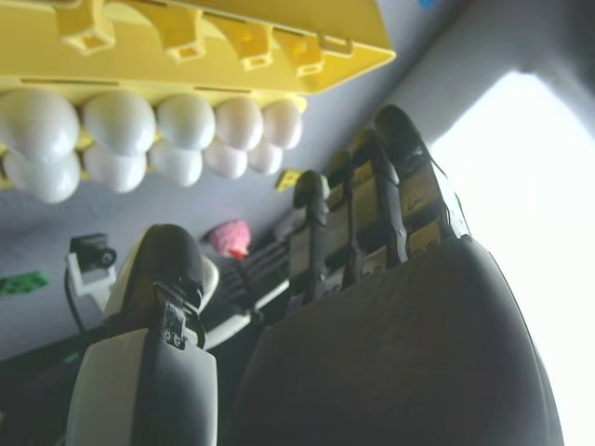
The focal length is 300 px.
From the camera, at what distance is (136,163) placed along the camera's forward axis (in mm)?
202

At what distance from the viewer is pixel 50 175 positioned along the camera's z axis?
17.3 centimetres

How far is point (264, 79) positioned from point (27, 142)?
0.145m

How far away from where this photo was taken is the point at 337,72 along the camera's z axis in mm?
230

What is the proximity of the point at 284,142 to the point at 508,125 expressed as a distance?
8.51 inches

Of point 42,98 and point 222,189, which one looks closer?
point 42,98

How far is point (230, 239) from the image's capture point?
1.580 feet

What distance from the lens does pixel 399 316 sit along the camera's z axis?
0.066m

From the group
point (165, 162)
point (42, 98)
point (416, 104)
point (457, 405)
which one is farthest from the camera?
point (416, 104)

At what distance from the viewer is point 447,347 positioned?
0.057 m

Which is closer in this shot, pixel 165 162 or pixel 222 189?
pixel 165 162

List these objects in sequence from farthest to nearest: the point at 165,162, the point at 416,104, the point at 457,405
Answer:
the point at 416,104
the point at 165,162
the point at 457,405

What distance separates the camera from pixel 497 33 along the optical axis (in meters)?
0.281

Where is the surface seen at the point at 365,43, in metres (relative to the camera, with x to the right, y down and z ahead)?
(0.029, -0.110, 0.175)

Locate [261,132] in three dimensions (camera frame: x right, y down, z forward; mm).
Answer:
(-42, -77, 235)

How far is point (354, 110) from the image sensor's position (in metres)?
0.391

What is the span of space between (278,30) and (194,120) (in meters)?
0.078

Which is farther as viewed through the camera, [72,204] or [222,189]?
[222,189]

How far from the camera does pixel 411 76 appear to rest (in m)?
0.373

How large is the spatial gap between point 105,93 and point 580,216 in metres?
0.387

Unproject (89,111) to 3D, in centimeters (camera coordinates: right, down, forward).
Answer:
(-12.7, -6.7, 16.7)

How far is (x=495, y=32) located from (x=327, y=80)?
7.14 inches

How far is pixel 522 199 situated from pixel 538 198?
1.4cm
